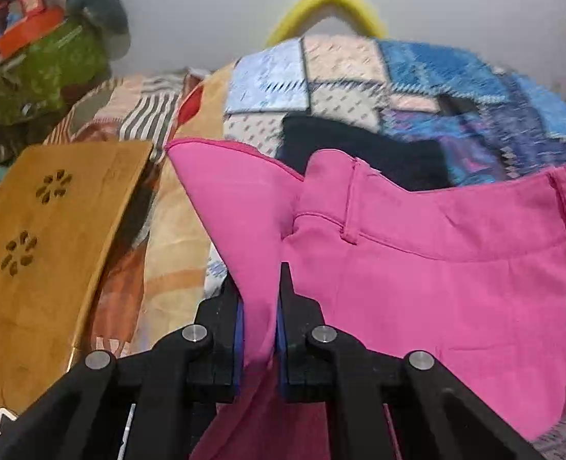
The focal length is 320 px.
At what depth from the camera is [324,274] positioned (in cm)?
11.6

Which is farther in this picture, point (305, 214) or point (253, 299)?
point (305, 214)

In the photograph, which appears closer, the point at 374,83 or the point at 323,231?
the point at 323,231

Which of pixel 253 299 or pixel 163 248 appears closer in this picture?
pixel 253 299

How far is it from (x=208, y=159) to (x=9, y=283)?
0.427 metres

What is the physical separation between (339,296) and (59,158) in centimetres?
58.4

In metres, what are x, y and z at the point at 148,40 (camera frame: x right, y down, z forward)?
(-0.583, -0.822, 1.109)

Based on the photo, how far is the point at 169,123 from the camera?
550 mm

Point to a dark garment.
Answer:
(360,151)

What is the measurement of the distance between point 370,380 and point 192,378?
0.128 ft

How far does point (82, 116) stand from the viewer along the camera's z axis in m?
0.606

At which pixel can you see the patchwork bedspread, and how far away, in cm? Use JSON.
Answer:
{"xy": [437, 84], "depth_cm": 44.0}

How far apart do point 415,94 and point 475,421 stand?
0.493 meters

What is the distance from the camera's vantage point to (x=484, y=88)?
437 millimetres

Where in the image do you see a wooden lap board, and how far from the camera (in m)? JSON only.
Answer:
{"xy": [37, 253], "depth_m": 0.354}

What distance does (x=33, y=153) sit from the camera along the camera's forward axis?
0.484 m

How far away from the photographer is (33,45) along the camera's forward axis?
0.682m

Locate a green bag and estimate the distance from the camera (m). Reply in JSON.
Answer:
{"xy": [37, 79], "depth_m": 0.779}

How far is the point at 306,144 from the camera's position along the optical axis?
0.266 metres

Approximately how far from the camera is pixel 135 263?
39.4cm

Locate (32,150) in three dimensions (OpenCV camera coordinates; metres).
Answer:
(-0.522, -0.152, 0.490)

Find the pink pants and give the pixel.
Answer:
(437, 274)
